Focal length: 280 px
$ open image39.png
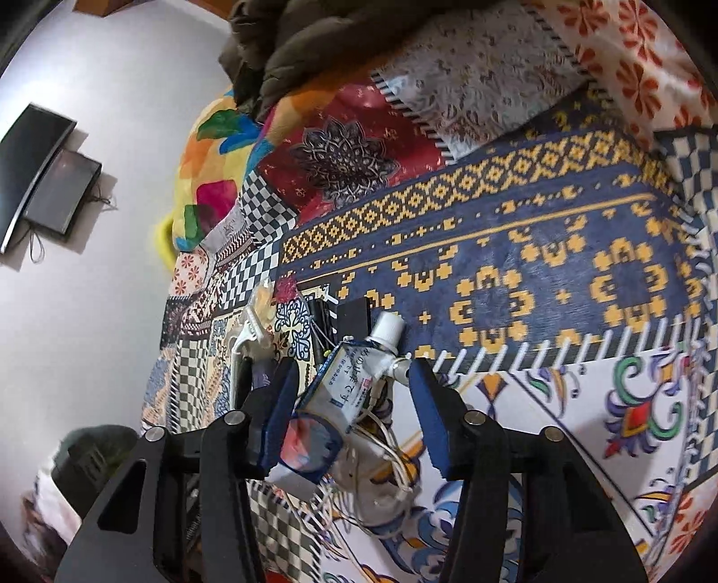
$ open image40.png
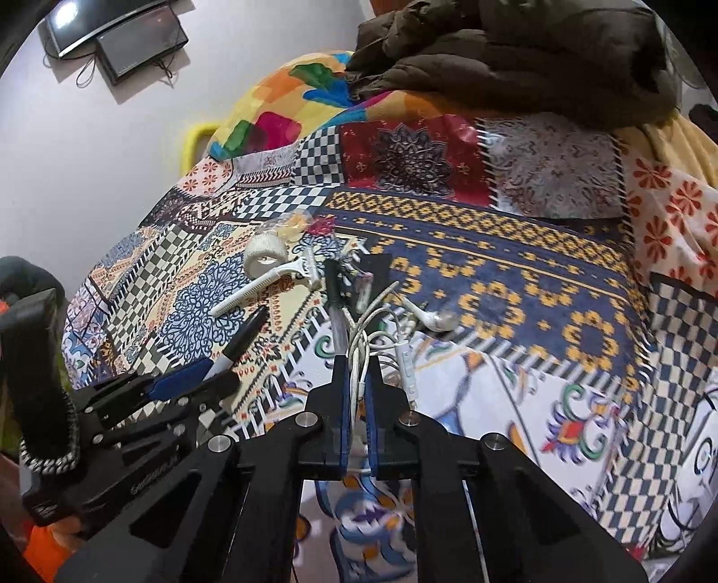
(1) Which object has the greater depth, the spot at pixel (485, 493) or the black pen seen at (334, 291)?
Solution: the black pen seen at (334, 291)
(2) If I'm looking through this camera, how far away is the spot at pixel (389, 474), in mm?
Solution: 65 mm
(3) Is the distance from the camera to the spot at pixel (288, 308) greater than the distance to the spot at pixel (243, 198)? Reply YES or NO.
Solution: NO
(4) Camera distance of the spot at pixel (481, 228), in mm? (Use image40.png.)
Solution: 190 mm
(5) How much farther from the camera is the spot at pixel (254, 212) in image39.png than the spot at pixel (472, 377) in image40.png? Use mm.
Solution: 236 mm
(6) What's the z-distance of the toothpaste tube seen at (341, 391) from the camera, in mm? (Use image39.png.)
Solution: 122 mm
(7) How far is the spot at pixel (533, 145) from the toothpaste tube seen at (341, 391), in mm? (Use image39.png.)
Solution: 169 mm
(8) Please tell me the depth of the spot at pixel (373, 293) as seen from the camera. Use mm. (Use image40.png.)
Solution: 183 mm
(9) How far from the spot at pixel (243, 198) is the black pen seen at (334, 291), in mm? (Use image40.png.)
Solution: 263 mm
